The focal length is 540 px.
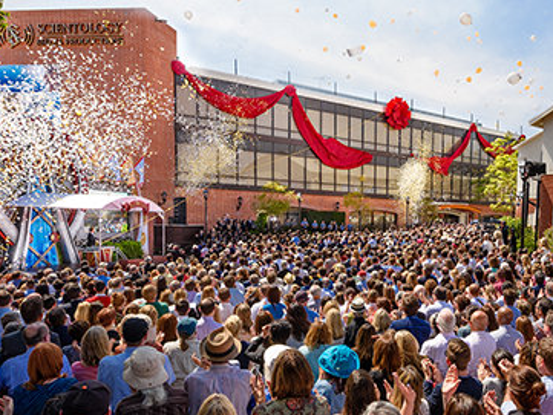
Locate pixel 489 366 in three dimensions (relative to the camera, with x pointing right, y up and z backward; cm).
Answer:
(184, -138, -433)

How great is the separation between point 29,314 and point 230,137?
117 ft

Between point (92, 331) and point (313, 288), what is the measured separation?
4.55 meters

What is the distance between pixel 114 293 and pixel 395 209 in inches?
1725

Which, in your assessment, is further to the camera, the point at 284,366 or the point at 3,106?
the point at 3,106

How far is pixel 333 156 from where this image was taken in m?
22.8

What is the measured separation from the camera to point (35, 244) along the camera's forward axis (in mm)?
20045

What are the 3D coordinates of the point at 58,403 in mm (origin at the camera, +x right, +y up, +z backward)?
(-1075, -1024, -3001)

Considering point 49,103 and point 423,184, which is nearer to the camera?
point 49,103

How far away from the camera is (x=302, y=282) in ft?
34.6

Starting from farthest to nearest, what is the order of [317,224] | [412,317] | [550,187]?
1. [317,224]
2. [550,187]
3. [412,317]

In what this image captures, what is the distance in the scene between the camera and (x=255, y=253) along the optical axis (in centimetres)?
1932

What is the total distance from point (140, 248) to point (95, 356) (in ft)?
68.9

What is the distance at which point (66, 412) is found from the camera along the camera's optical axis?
2579 millimetres

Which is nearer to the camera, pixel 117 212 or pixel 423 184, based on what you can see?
pixel 117 212

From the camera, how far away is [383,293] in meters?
6.99

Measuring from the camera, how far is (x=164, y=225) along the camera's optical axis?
103 feet

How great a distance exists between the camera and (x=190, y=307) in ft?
24.2

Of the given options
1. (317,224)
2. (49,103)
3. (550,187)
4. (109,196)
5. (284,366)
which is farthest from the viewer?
(317,224)

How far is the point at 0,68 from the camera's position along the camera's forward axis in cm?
2906

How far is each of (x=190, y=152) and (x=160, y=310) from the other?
32.3m

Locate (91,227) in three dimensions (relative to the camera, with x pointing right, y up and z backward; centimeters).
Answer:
(-730, -101, -2480)

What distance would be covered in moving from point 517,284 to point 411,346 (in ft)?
21.6
